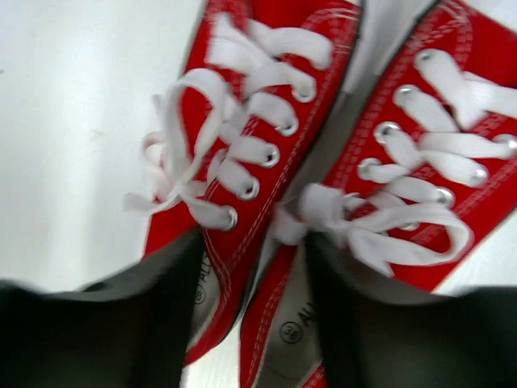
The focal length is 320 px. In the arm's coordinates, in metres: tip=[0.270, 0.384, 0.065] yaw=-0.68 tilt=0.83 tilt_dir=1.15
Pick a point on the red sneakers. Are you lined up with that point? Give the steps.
Red sneakers: at (266, 145)
Going straight down, the gripper lands at: (253, 231)
Gap right in the image ~ 0.011 m
Gap up in the image ~ 0.039 m
Image right, in the arm's axes = (cos(yaw), sin(yaw)) = (cos(-0.68), sin(-0.68)) = (0.778, -0.629)
Image up, in the arm's axes = (-sin(yaw), cos(yaw)) = (0.629, 0.778)
Move = gap right * image right + gap up * image up = 0.011 * (0.778, -0.629) + 0.039 * (0.629, 0.778) = (0.033, 0.023) m
Target = tip + move = (0.270, 0.384) + (0.033, 0.023) = (0.303, 0.407) m
Length of the move = sqrt(0.033**2 + 0.023**2) = 0.040 m
Lined up (within 0.02 m)? 0.040 >= 0.02, so no
